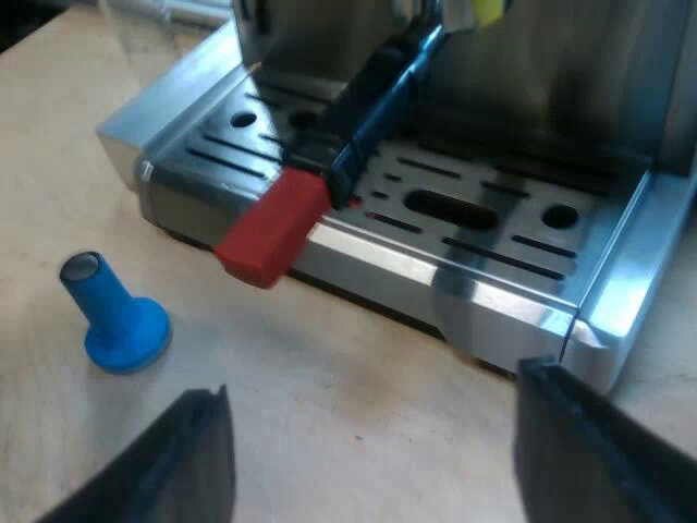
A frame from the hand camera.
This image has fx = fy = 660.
[request] I need the actual distance from the table at pixel column 359, row 381 to the spot at pixel column 268, row 409, not the on-screen one.
a. 1.7cm b. 0.9cm c. 3.0cm d. 5.3cm
[reply] d.
[request] Relative to the camera, is the holder handle at pixel column 370, row 104 farther off than the table at pixel column 359, row 381?
a. No b. Yes
[reply] a.
[request] depth from camera for the spot at pixel column 461, row 375
a. 10.8cm b. 16.2cm c. 36.5cm d. 24.3cm
[reply] c.
[request] What is the distance between the camera and the spot at pixel column 377, row 194?
a. 135.5cm b. 38.6cm c. 72.3cm
[reply] b.
[request] The spot at pixel column 553, row 64 or the spot at pixel column 20, row 295: which one is nearer the camera?
a. the spot at pixel column 20, row 295 b. the spot at pixel column 553, row 64
[reply] b.
[request] how far is the spot at pixel column 451, row 338 from the spot at pixel column 461, row 375 in real life
a. 6.6cm b. 2.5cm c. 4.1cm d. 10.6cm
[reply] b.
[request] Out of the spot at pixel column 574, row 498 and the spot at pixel column 451, row 338, which one is the farther away?
a. the spot at pixel column 574, row 498 b. the spot at pixel column 451, row 338
[reply] b.
